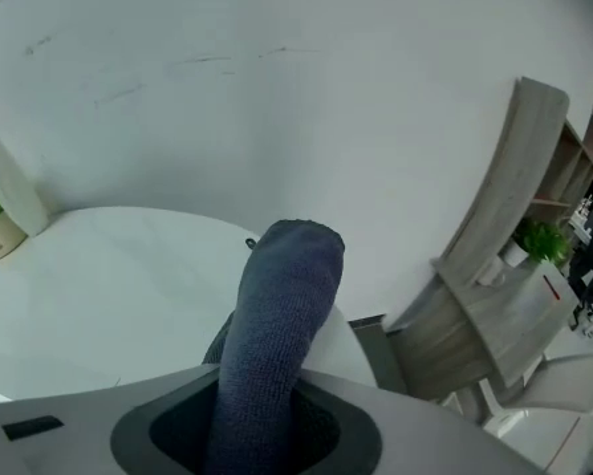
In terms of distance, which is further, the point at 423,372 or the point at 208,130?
the point at 423,372

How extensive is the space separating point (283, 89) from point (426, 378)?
1.12m

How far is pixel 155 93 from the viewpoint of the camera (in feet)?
0.73

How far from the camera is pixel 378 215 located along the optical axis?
47.1 cm

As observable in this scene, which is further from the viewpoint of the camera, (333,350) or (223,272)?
(223,272)

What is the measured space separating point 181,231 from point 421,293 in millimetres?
912

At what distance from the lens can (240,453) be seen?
2.04 inches

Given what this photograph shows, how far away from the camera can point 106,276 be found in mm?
143

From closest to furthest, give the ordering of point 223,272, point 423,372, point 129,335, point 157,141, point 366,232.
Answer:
point 129,335 → point 223,272 → point 157,141 → point 366,232 → point 423,372

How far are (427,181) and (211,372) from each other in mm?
536

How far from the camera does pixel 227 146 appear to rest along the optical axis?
0.30m

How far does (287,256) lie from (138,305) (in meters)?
0.13

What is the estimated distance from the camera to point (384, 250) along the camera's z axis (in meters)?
0.55

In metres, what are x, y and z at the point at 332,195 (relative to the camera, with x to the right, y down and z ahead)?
(0.072, -0.083, 0.410)

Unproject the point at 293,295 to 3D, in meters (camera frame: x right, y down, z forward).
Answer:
(-0.001, 0.027, 0.092)

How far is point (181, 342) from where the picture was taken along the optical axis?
0.11 metres

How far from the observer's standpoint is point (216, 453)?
2.03 inches

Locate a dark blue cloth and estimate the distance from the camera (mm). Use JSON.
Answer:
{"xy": [272, 345], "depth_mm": 73}
